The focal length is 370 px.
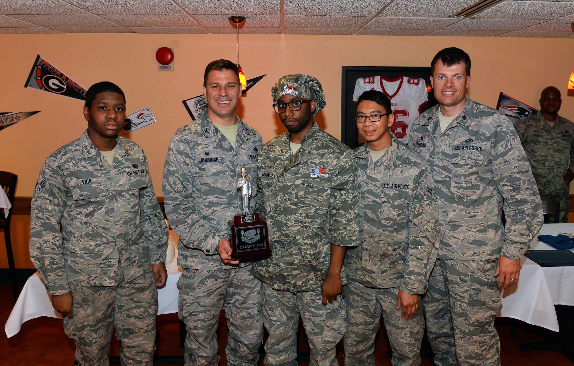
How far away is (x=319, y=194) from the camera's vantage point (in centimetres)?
198

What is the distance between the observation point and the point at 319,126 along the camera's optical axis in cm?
445

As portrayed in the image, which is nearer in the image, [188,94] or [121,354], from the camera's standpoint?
[121,354]

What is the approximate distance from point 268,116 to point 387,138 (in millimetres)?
2472

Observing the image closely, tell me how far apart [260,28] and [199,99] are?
3.53 ft

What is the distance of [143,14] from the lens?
10.9 feet

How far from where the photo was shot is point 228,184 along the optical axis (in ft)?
6.95

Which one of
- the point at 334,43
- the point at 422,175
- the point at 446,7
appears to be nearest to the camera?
the point at 422,175

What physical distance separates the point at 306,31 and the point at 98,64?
239 cm

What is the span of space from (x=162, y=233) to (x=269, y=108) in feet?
7.94

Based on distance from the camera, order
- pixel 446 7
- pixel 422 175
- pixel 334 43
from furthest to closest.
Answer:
pixel 334 43 > pixel 446 7 > pixel 422 175

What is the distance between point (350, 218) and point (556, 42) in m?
4.20

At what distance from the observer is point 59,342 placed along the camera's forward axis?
3.10 m

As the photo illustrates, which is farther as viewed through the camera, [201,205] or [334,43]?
[334,43]

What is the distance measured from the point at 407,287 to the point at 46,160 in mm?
2104

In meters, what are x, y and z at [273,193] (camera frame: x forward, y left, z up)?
(2.04, 0.07, -0.06)

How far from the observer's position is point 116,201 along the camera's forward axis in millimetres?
2092

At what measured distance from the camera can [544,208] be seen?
3445mm

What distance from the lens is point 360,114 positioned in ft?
6.79

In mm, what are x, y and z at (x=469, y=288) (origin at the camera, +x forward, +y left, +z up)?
(2119, -1053, -610)

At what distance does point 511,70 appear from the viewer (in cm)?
438

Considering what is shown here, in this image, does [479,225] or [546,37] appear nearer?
[479,225]

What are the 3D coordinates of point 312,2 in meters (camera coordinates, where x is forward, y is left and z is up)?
(2.95, -0.20, 1.45)
